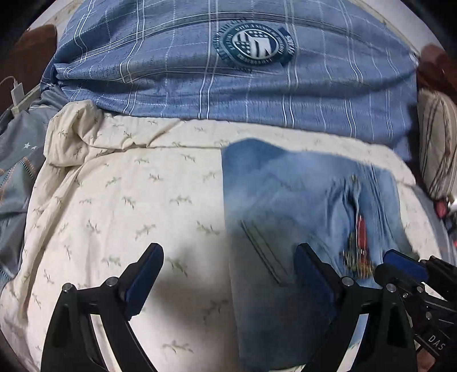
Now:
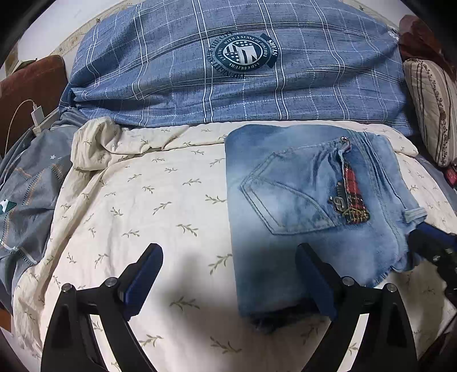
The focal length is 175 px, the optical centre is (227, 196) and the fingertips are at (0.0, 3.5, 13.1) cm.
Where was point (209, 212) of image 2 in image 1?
[201, 245]
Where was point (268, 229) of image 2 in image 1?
[274, 279]
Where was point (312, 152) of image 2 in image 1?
[323, 188]
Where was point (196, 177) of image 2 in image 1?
[185, 194]
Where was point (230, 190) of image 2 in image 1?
[228, 223]
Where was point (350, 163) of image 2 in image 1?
[362, 210]
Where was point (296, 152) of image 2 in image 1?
[307, 185]
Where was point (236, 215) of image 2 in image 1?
[236, 257]
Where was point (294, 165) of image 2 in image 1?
[304, 199]
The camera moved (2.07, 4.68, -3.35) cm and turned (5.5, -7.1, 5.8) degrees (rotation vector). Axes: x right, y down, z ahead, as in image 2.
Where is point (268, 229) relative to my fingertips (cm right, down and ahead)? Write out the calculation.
Match in image 1: (274, 279)
Lens distortion: too large to triangulate
Estimated depth ≈ 13.6 cm
Right of the camera ≈ 3.3 cm
Down from the camera ≈ 2.7 cm
Offset = (right, down, depth) − fingertips = (3.3, 2.7, 13.6) − (0.0, 3.5, 13.1) = (3.3, -0.8, 0.5) cm
Between the fingers? maybe
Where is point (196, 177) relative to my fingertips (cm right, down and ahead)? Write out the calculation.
Match in image 1: (185, 194)
Lens distortion: small
With the camera's turn undone = (185, 194) rotated by (-5.5, 7.1, -5.8) degrees = (208, 214)
Disparity in y = 214 − 177 = 37 px
Pixels from centre = 214 − 196 = 18 px
Depth = (focal length × move down − pixels from centre × move ahead) ÷ disparity = (175 × 4.68 − 18 × (-3.35)) ÷ 37 = (819 − (-60.3)) ÷ 37 = 879.3 ÷ 37 = 23.8 cm
Right of the camera ≈ -4.4 cm
Down from the camera ≈ -2.6 cm
Offset = (right, down, depth) − fingertips = (-4.4, -2.6, 23.8) − (0.0, 3.5, 13.1) = (-4.4, -6.1, 10.7) cm
Between the fingers? no
